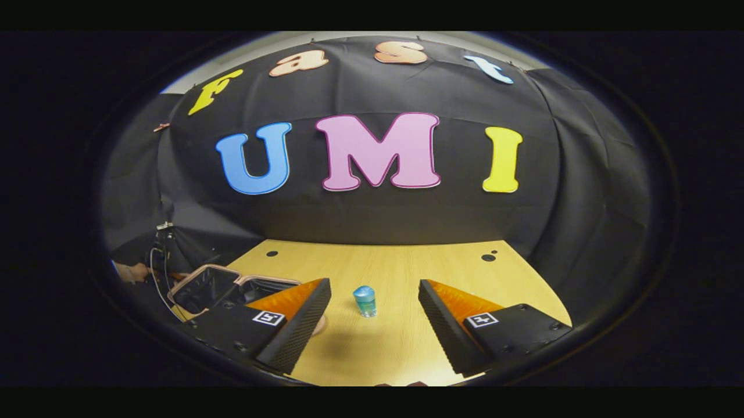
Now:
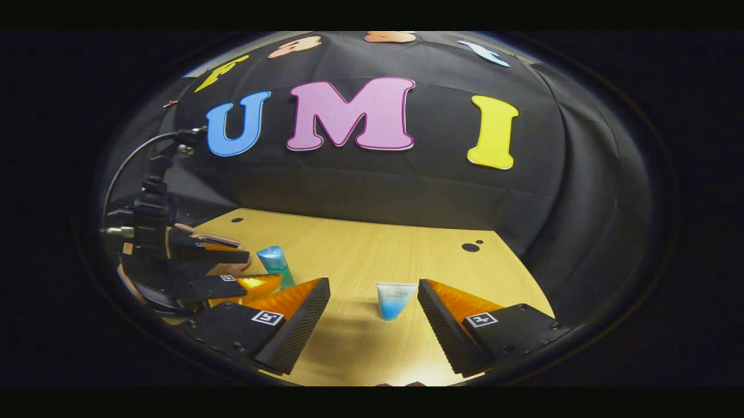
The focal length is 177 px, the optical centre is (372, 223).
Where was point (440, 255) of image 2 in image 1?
[467, 268]
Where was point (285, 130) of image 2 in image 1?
[317, 169]
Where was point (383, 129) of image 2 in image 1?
[415, 168]
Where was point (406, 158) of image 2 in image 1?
[433, 193]
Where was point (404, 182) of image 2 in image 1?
[432, 212]
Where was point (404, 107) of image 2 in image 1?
[431, 145]
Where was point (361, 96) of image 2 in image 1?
[392, 135]
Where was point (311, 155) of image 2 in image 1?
[348, 194]
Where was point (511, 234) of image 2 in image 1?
[517, 241]
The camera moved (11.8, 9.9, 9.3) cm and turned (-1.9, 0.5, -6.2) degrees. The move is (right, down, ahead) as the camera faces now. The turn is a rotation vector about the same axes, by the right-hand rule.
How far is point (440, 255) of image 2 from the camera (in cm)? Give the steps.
Same point in image 1: (467, 268)
Lens distortion: too large to triangulate
Depth by eye ≈ 43.1 cm
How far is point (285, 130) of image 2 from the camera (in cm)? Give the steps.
Same point in image 1: (317, 169)
Lens distortion: too large to triangulate
Depth by eye ≈ 43.7 cm
